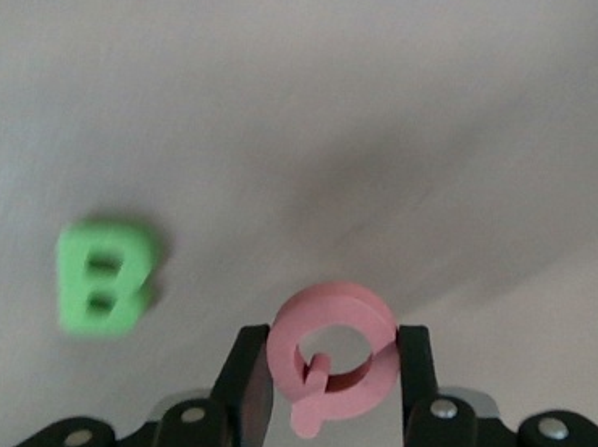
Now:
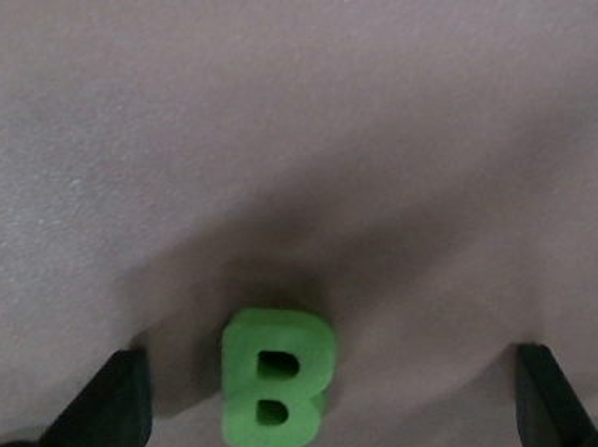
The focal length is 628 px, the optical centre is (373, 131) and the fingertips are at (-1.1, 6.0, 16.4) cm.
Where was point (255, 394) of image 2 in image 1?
[86, 289]
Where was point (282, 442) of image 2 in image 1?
[109, 328]
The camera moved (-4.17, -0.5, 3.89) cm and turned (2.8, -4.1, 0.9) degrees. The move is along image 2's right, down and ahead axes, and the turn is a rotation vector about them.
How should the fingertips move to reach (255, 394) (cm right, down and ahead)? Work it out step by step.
Match in image 1: (86, 289)
Lens distortion: small
With the camera's turn undone = (86, 289) rotated by (-2.8, 4.1, -0.9) degrees = (138, 321)
Disparity in x = 138 - 255 = -117 px
Pixels from centre = 138 - 373 = -235 px
Depth = (focal length · move right - pixels from centre · move ahead) / disparity = (628 · (-4.17) - (-235) · 3.89) / (-117) = (-2618.76 - (-914.15)) / (-117) = -1704.61 / (-117) = 14.6 cm
Right of the camera = (x - centre x) · depth / focal length = (255 - 373) · 14.6 / 628 = -2.7 cm
Down from the camera = (y - centre y) · depth / focal length = (394 - 131) · 14.6 / 628 = 6.1 cm
From the fingertips = (right, down, depth) - fingertips = (-2.7, 6.1, 14.6) - (-1.1, 6.0, 16.4) = (-1.6, 0.1, -1.8) cm
Between the fingers? yes
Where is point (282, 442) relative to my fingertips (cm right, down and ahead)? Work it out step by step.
Match in image 1: (109, 328)
Lens distortion: small
With the camera's turn undone = (109, 328) rotated by (-2.8, 4.1, -0.9) degrees = (160, 360)
Disparity in x = 160 - 282 = -122 px
Pixels from centre = 160 - 373 = -213 px
Depth = (focal length · move right - pixels from centre · move ahead) / disparity = (628 · (-4.17) - (-213) · 3.89) / (-122) = (-2618.76 - (-828.57)) / (-122) = -1790.19 / (-122) = 14.7 cm
Right of the camera = (x - centre x) · depth / focal length = (282 - 373) · 14.7 / 628 = -2.1 cm
Down from the camera = (y - centre y) · depth / focal length = (442 - 131) · 14.7 / 628 = 7.3 cm
From the fingertips = (right, down, depth) - fingertips = (-2.1, 7.3, 14.7) - (-1.1, 6.0, 16.4) = (-1.0, 1.3, -1.7) cm
Between the fingers? maybe
